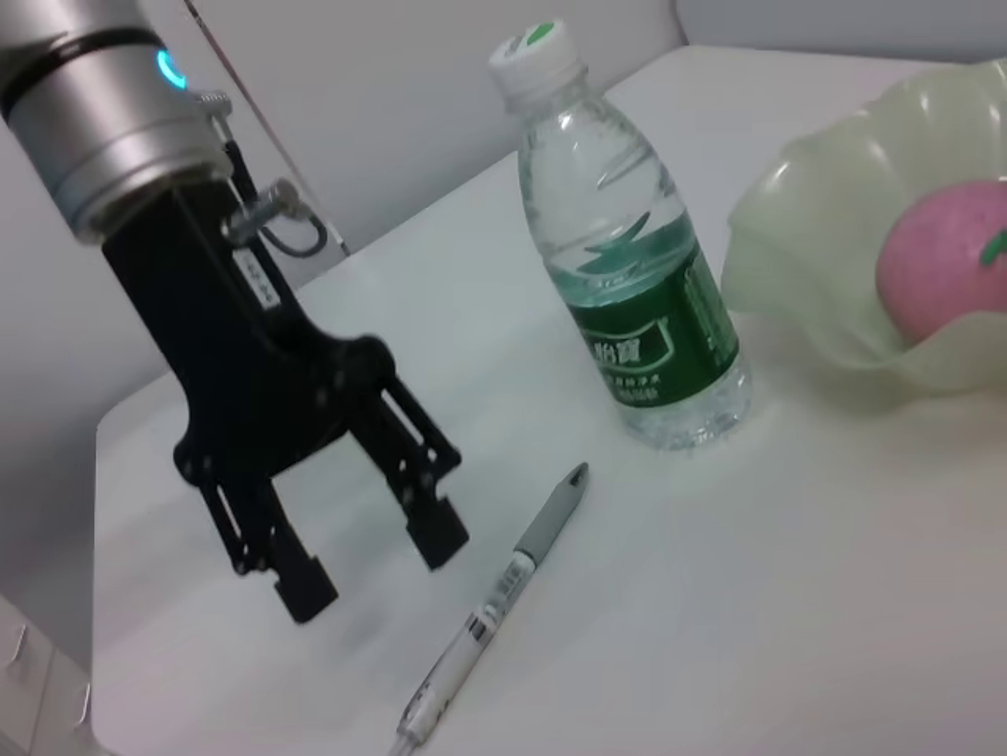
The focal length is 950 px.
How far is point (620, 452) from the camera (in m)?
0.43
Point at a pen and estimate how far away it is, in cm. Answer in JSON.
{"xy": [428, 704], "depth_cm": 35.0}
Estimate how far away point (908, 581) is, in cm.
30.9
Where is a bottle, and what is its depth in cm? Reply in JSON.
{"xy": [609, 227], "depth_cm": 35.6}
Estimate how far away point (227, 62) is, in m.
0.77
